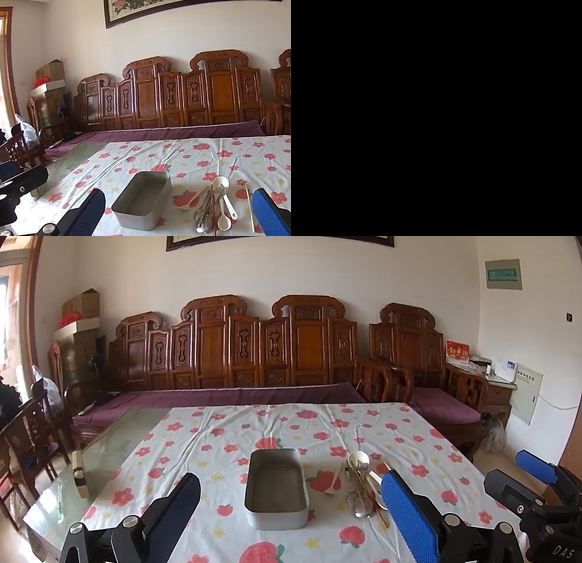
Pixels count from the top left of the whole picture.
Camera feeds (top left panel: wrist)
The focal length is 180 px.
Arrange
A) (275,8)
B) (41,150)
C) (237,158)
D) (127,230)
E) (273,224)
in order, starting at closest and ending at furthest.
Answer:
(273,224) → (127,230) → (237,158) → (275,8) → (41,150)

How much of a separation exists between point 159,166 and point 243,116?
3.333 ft

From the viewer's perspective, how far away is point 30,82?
2163 mm

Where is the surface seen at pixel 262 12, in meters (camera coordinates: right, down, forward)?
(0.976, -1.011, 1.160)

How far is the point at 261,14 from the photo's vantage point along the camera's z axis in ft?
3.851

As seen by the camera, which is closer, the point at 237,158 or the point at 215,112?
the point at 237,158

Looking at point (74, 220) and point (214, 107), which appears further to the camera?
point (214, 107)

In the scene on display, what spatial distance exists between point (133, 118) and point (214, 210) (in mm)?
1467

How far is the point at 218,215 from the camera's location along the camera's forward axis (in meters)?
0.379

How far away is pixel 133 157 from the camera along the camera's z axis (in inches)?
33.58

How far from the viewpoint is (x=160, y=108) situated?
168.7cm

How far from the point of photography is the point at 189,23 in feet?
4.892

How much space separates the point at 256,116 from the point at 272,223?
1492mm

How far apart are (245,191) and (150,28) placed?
1682 mm

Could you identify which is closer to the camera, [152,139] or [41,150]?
[152,139]

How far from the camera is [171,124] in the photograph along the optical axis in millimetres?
1647

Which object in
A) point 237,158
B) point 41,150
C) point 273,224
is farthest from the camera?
point 41,150

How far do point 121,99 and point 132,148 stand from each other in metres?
0.992

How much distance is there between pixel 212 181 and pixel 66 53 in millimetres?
2401

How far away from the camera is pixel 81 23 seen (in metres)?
1.998

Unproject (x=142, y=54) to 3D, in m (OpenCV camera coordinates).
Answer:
(-0.047, -0.651, 1.759)

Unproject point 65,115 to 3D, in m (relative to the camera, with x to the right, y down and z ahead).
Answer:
(-0.952, -0.054, 1.974)

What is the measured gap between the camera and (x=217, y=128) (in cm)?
132.2
